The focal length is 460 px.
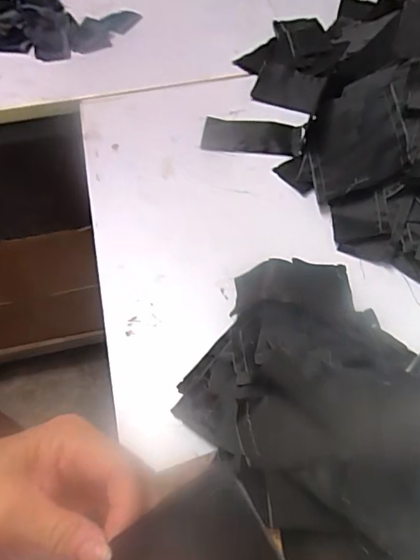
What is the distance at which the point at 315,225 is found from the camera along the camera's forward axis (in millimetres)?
468

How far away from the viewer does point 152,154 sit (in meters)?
0.566

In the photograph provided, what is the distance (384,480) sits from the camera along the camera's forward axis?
288 millimetres

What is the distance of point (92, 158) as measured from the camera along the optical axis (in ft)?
1.843

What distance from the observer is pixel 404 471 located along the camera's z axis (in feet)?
0.962

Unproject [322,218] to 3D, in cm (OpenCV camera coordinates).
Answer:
(11.9, -6.3, 47.8)

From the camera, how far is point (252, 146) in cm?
55.4

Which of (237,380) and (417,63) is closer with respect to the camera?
(237,380)

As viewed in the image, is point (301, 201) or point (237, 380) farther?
point (301, 201)

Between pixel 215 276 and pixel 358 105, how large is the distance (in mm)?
266

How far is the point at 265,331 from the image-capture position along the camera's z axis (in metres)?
0.372

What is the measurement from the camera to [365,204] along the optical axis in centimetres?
46.2

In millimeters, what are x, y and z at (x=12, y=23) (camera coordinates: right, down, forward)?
(-281, -370, 752)

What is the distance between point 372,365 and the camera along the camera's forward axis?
36.1cm

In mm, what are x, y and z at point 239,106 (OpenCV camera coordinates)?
(41, -215, 604)

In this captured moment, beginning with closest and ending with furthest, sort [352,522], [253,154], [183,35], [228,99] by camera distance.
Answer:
[352,522], [253,154], [228,99], [183,35]

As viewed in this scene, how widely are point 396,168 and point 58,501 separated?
15.85 inches

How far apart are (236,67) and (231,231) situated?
0.314m

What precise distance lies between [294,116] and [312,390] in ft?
1.240

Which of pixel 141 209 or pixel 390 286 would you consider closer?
pixel 390 286

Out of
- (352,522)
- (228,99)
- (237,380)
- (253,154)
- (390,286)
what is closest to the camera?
(352,522)

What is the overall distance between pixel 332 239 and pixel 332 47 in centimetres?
33.7

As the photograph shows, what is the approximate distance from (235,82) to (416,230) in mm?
348
